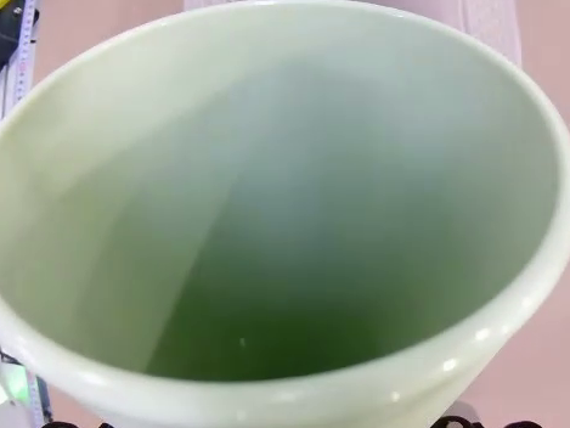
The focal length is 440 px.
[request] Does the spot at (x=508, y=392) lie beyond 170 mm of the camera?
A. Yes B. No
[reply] A.
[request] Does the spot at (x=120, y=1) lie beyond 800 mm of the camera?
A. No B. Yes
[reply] A.
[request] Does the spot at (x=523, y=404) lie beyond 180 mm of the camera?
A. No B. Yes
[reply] B.
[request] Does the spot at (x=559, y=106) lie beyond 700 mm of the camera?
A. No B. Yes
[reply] A.
